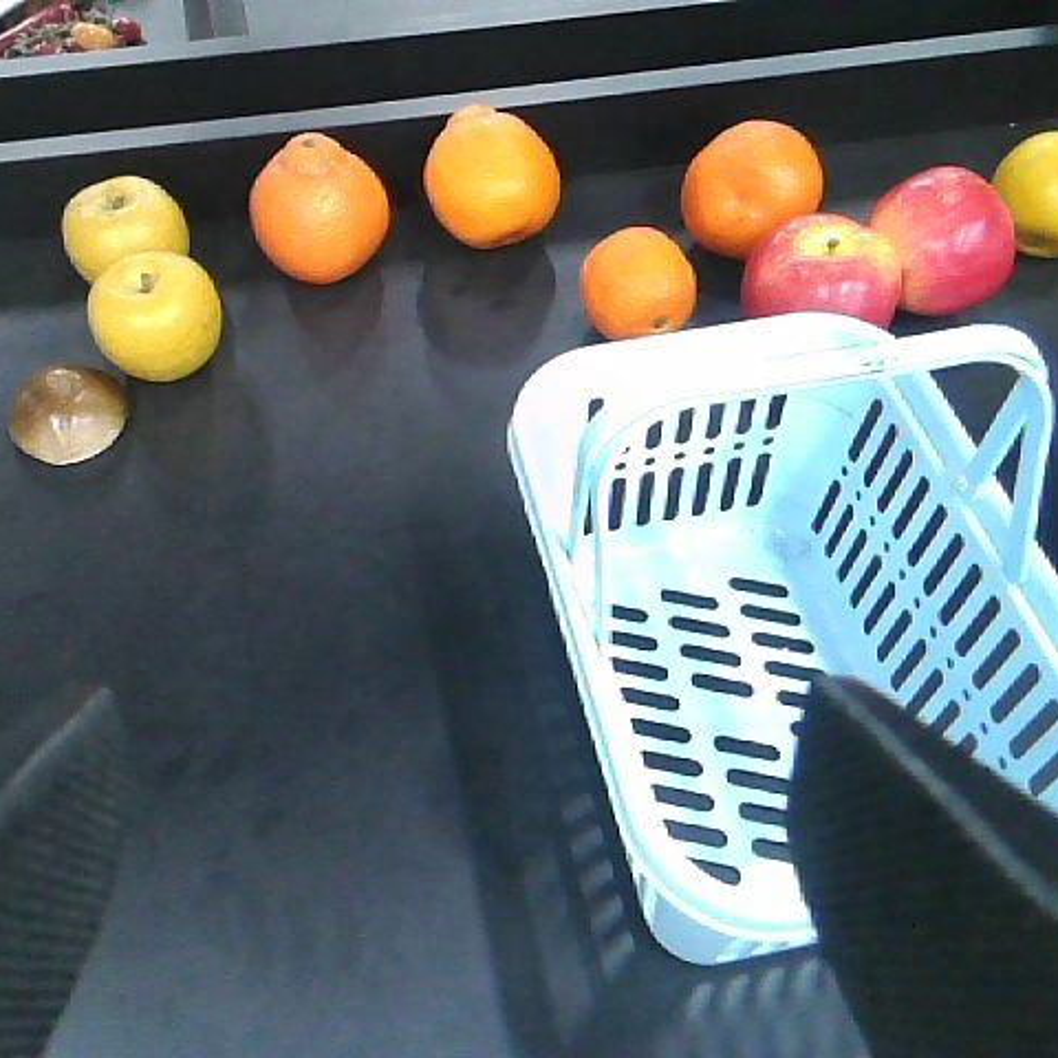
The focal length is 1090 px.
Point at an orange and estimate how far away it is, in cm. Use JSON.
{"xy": [320, 208], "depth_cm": 71.4}
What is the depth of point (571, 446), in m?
0.509
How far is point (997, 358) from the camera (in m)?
0.391
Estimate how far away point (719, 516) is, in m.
0.623
